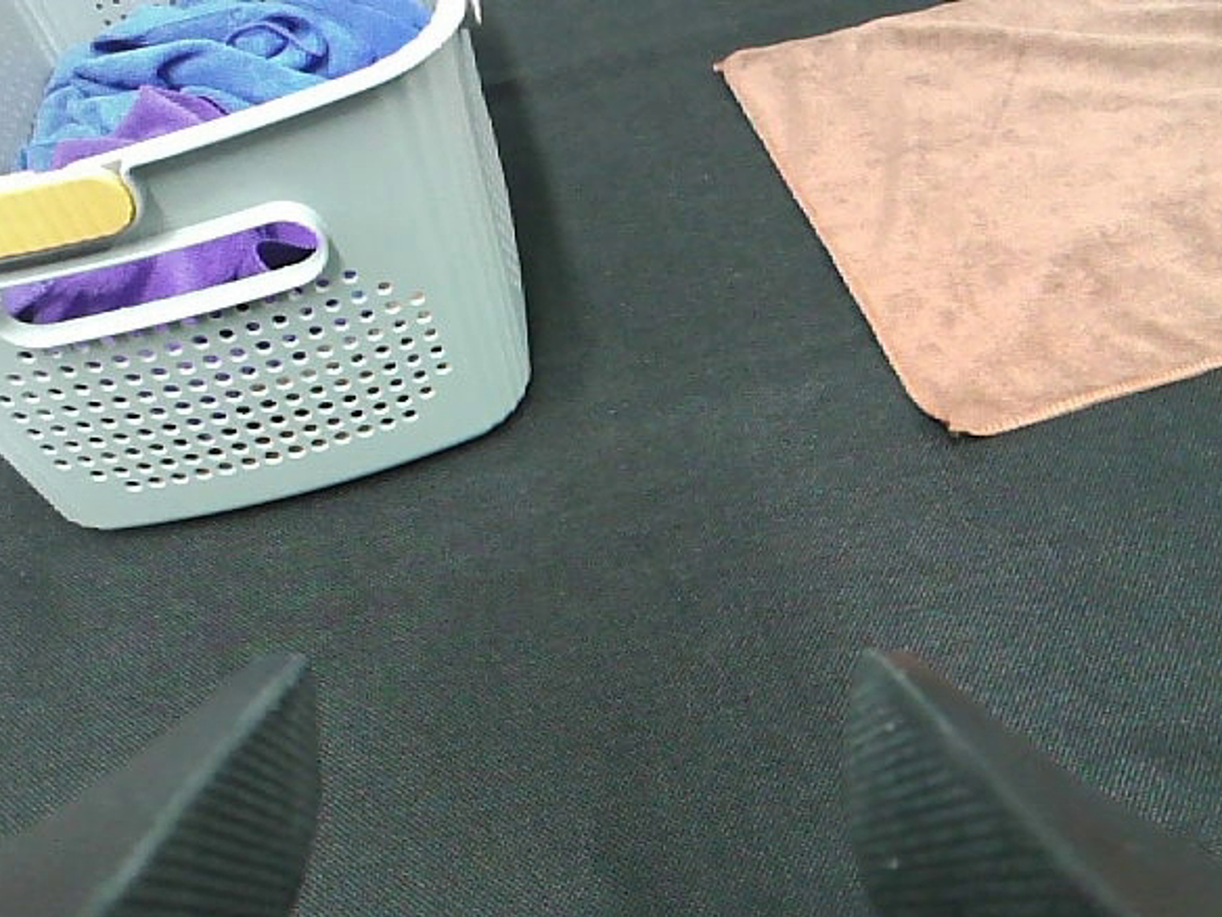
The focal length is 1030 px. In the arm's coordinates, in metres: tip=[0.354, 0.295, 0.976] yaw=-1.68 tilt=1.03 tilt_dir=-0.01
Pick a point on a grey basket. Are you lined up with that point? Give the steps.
Grey basket: at (273, 377)
Going straight down, the gripper lands: below the image
Gap right in the image: about -0.143 m
Gap up in the image: about 0.220 m
Image right, in the arm's axes = (cos(yaw), sin(yaw)) = (cos(-1.68), sin(-1.68)) = (-0.109, -0.994)
Image up, in the arm's axes = (-sin(yaw), cos(yaw)) = (0.994, -0.109)
Move = gap right * image right + gap up * image up = -0.143 * (-0.109, -0.994) + 0.220 * (0.994, -0.109) = (0.234, 0.118) m
Target = tip + move = (0.354, 0.295) + (0.234, 0.118) = (0.588, 0.413) m
Distance to move = sqrt(0.234^2 + 0.118^2) = 0.262 m
Lined up (within 0.02 m)? 0.262 >= 0.02, so no
